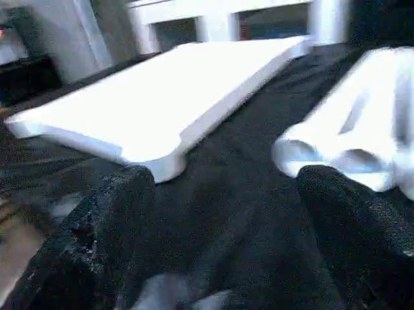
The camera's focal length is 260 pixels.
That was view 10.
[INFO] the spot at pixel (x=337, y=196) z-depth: 3.1 inches
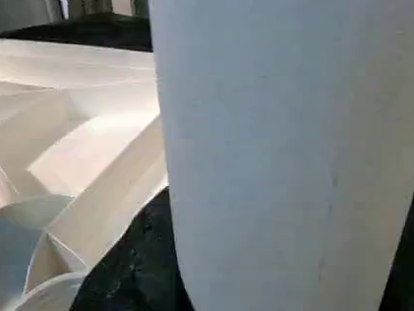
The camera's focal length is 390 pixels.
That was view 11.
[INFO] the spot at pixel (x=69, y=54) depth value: 17.8 inches
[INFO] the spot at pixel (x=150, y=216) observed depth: 3.1 inches
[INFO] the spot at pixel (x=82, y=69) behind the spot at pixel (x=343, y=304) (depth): 14.5 inches
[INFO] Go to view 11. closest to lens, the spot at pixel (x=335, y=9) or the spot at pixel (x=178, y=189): the spot at pixel (x=335, y=9)
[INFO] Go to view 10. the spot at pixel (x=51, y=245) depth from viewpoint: 2.3 inches
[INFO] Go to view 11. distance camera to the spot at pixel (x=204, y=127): 2.1 inches
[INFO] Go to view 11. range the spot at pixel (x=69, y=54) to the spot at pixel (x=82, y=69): 1.4 inches
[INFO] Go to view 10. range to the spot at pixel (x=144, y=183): 3.5 inches
